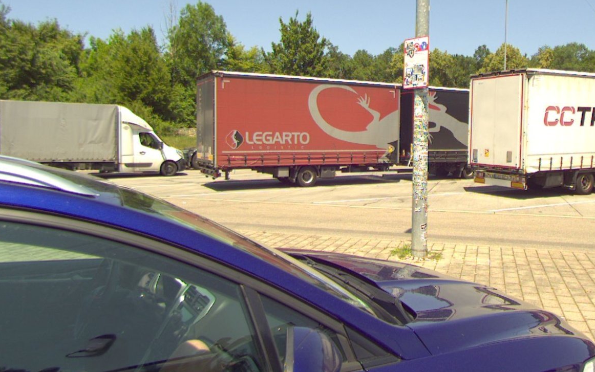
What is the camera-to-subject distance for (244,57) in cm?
4360

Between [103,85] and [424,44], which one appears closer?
[424,44]

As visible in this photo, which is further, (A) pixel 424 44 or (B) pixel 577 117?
(B) pixel 577 117

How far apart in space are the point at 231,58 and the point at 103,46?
11.0m

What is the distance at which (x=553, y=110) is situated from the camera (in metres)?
15.6

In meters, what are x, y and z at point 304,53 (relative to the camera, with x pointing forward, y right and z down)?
(43.39, 0.72, -11.07)

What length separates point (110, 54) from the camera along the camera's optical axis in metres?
42.9

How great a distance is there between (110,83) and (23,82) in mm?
5623

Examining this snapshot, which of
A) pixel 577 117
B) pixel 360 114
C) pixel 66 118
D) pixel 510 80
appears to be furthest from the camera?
pixel 66 118

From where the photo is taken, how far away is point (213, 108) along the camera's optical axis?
1762 centimetres

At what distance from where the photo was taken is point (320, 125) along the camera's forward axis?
19.3m

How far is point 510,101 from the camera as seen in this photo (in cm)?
1534

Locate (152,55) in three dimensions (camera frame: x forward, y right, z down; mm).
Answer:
(40948, -11317, -9970)

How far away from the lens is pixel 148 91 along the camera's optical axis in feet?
123

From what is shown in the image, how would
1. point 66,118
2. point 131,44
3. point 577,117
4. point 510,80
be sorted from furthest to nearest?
1. point 131,44
2. point 66,118
3. point 577,117
4. point 510,80

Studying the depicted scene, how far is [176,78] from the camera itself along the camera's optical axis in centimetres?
4671

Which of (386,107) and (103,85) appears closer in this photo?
(386,107)

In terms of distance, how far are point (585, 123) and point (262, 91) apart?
11.4m

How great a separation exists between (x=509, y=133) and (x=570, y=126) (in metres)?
2.46

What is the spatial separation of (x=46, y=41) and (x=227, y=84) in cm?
3418

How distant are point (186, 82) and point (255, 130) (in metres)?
25.6

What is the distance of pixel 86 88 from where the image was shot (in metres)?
39.2

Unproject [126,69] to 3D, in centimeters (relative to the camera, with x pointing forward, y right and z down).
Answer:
(3799, -1234, -817)
